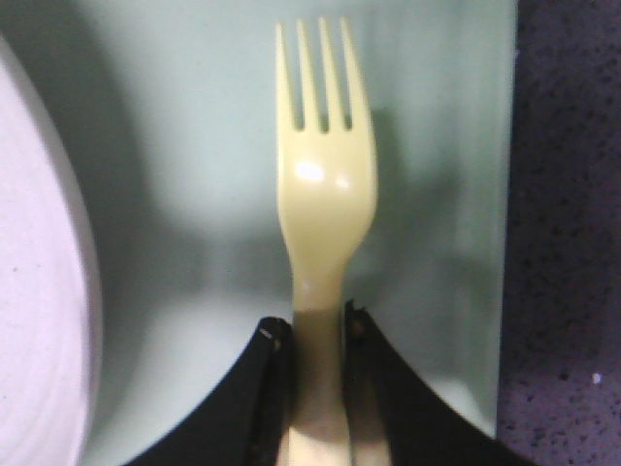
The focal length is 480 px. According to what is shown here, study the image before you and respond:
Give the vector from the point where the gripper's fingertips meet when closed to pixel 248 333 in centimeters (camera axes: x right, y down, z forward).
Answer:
(-2.0, 0.0, 2.1)

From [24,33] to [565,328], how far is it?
16.2 centimetres

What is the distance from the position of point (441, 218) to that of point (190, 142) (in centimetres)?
6.9

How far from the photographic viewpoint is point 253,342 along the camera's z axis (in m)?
0.10

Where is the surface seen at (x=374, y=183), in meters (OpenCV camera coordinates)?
(0.015, -0.009, 0.108)

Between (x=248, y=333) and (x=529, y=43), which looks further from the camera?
(x=248, y=333)

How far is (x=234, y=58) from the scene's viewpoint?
12.1 cm

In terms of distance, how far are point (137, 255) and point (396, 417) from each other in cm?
9.0

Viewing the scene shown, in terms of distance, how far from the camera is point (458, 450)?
63 mm

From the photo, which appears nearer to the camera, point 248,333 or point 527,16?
point 527,16

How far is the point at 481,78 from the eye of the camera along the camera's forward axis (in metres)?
0.11

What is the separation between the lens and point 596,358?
5.18 inches

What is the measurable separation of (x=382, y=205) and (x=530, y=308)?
0.161 feet

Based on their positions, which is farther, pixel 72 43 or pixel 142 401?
pixel 142 401

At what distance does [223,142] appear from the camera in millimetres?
126

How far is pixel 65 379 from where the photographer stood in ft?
0.41

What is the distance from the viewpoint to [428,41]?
0.12 meters

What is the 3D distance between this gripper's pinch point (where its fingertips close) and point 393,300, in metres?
0.03

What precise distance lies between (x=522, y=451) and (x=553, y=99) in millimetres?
99

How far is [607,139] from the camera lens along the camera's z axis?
0.12 meters

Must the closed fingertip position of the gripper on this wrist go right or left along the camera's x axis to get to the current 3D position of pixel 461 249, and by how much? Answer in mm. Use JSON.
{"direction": "right", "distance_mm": 37}

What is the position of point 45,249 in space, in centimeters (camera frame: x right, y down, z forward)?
(-7.1, 0.8, 13.1)

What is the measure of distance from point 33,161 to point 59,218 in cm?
1.8

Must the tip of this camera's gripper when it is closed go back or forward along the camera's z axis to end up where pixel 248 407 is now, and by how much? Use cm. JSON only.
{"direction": "back", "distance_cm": 4.1}

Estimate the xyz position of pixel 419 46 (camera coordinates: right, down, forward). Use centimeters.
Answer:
(2.7, -4.2, 11.6)
